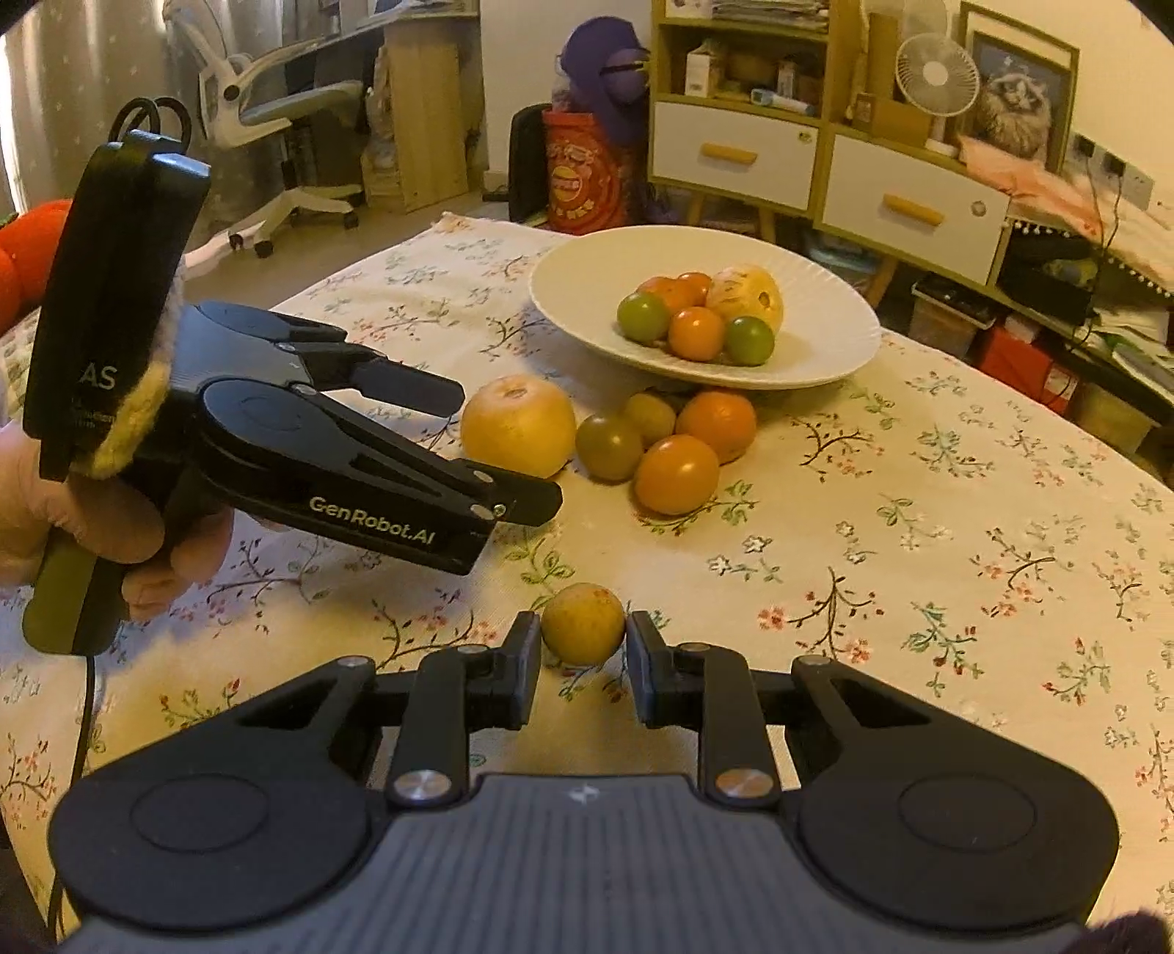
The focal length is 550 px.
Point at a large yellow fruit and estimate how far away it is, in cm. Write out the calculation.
Pixel: (519, 422)
Edges: (464, 409), (574, 436)
Span in pixels = sqrt((574 - 464)^2 + (436 - 409)^2) = 113 px
True span ≈ 4.9 cm
Depth = focal length * true span / span in pixels = 550 * 4.9 / 113 = 23.8 cm
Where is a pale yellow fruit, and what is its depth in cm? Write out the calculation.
Pixel: (585, 614)
Edges: (554, 654), (614, 595)
Span in pixels = sqrt((614 - 554)^2 + (654 - 595)^2) = 84 px
True span ≈ 2.3 cm
Depth = focal length * true span / span in pixels = 550 * 2.3 / 84 = 15.1 cm
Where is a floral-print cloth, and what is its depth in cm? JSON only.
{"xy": [915, 525], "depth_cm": 21.9}
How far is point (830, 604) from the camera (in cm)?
19.2
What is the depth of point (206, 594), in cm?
19.7
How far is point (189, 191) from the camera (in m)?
0.077
